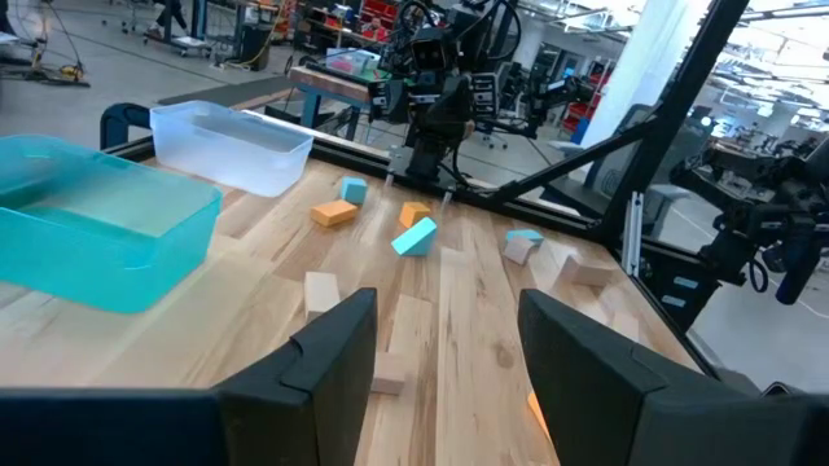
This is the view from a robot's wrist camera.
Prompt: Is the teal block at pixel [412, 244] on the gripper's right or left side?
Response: left

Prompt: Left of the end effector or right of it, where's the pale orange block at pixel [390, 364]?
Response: left

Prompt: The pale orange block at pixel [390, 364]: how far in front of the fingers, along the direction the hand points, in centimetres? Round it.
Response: 18

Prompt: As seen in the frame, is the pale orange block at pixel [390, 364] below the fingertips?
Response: yes

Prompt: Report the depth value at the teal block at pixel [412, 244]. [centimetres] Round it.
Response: 51

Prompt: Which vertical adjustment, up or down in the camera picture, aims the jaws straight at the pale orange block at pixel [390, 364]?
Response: down

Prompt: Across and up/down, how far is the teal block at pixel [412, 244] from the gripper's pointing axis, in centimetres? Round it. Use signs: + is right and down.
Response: (-2, 13)

